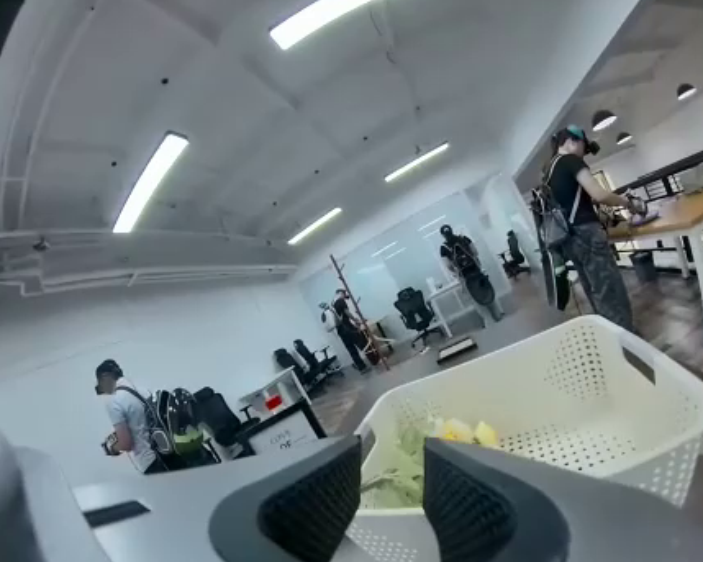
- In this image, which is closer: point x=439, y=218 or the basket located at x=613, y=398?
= basket located at x=613, y=398
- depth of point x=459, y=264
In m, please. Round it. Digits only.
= 3.2
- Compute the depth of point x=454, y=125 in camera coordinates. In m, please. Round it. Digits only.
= 4.4
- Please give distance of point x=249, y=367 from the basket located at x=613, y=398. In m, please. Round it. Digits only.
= 4.6
